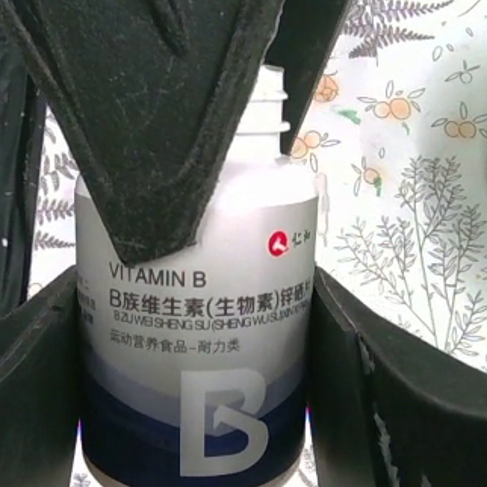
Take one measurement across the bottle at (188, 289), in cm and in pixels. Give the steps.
Physical span ≈ 4.4 cm
Endpoints: (79, 289), (310, 289)
Apparent span = 310 - 79 = 231 px
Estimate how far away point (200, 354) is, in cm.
10.4
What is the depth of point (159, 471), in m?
0.110
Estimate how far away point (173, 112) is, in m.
0.089
